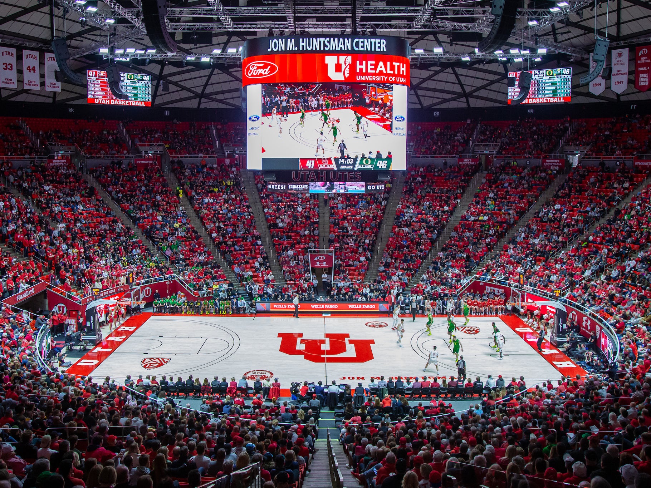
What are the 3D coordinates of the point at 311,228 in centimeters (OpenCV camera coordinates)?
(-106, -111, 4021)

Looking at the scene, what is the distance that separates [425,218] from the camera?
136ft

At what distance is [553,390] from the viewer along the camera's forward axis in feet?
58.3

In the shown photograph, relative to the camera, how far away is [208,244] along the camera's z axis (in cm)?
3845

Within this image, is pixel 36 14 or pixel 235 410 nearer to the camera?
pixel 235 410

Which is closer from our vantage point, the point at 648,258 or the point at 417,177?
the point at 648,258

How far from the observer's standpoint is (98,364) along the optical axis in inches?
900

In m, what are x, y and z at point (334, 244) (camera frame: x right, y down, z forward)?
(0.65, 0.03, 39.17)

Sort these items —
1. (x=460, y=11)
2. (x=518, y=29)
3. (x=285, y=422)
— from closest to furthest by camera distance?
(x=285, y=422) → (x=518, y=29) → (x=460, y=11)

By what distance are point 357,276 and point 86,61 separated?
24746 mm

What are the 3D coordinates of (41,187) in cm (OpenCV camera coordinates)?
(-1899, -375, 3657)

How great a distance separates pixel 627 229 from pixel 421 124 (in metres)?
23.1

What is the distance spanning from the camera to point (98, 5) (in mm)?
28576

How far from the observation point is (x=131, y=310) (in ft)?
101

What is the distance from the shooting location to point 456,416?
1668cm

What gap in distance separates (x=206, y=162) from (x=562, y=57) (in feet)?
93.3

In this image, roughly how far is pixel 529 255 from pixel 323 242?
13.7 meters

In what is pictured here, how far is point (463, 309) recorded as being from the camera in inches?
1233

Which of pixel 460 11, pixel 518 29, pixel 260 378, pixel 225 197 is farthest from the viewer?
pixel 225 197

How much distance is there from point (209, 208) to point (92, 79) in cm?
1337

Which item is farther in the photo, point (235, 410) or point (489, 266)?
point (489, 266)

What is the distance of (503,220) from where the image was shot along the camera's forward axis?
40206mm

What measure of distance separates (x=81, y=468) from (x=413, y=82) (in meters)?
42.8
